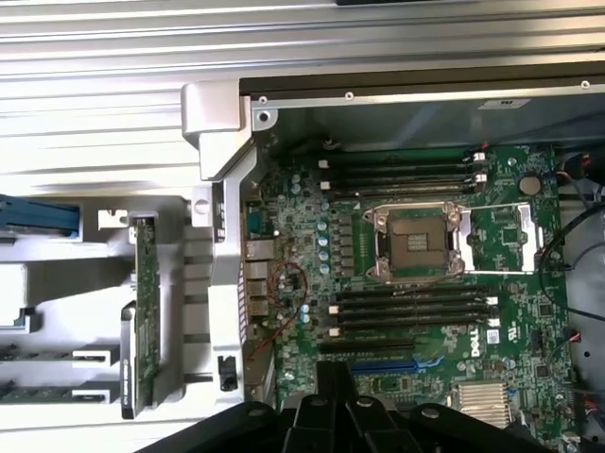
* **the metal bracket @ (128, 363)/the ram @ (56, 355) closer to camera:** the metal bracket
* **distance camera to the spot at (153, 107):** 38.8 cm
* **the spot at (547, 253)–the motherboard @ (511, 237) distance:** 3.5 cm
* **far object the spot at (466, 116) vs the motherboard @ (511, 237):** the motherboard @ (511, 237)
